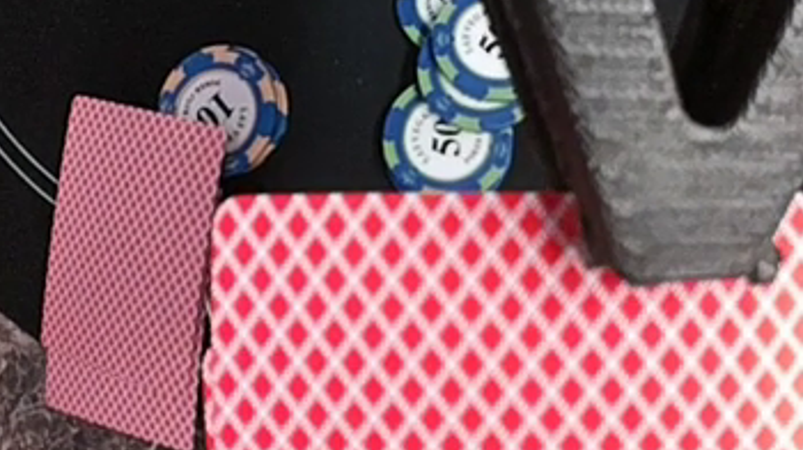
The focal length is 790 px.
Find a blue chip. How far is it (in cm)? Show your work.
Position in the image: (430, 152)
Edge pixels: (384, 128), (500, 179)
Size in the image = √((500 − 384)² + (179 − 128)²) = 127 px
True size ≈ 3.9 cm
Distance = focal length × true size / size in the image = 790 × 3.9 / 127 = 24.3 cm
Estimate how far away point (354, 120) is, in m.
0.247
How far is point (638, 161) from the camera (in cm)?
6.7
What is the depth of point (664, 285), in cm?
7.5
